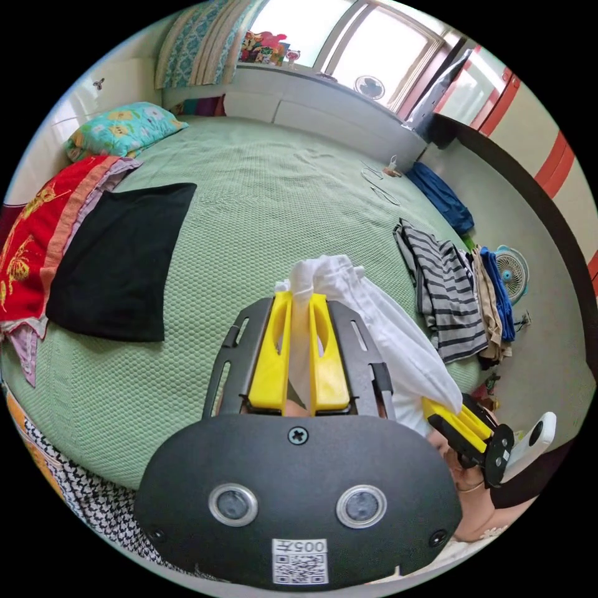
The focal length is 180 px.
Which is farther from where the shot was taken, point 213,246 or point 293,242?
point 293,242

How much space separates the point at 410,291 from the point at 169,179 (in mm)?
706

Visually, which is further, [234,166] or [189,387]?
[234,166]

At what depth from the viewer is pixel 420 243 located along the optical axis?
16.79 inches

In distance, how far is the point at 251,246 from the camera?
0.952 feet

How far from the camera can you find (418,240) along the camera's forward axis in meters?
0.431

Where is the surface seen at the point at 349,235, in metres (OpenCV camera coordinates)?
(0.121, -0.165, 0.400)

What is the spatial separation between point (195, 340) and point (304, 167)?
64.8 cm

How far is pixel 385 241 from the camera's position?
448 millimetres

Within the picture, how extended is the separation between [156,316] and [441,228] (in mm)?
1301

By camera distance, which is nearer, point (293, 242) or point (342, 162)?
point (293, 242)

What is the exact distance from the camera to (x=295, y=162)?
0.533 m

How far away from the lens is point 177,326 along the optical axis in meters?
0.201

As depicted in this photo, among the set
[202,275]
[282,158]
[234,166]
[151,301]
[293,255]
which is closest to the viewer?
[151,301]

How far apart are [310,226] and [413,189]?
1.310 metres

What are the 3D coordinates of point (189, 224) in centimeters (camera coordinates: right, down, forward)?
(-20.7, -14.7, 27.3)

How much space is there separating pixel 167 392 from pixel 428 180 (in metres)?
1.989

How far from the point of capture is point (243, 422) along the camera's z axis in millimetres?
49

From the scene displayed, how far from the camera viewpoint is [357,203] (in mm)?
498

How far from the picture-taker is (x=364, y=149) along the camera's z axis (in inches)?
43.41

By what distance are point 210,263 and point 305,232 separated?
203 millimetres

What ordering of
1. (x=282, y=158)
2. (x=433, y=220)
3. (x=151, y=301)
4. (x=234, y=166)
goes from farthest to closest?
(x=433, y=220)
(x=282, y=158)
(x=234, y=166)
(x=151, y=301)

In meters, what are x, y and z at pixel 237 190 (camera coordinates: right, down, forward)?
(-0.148, -0.268, 0.353)
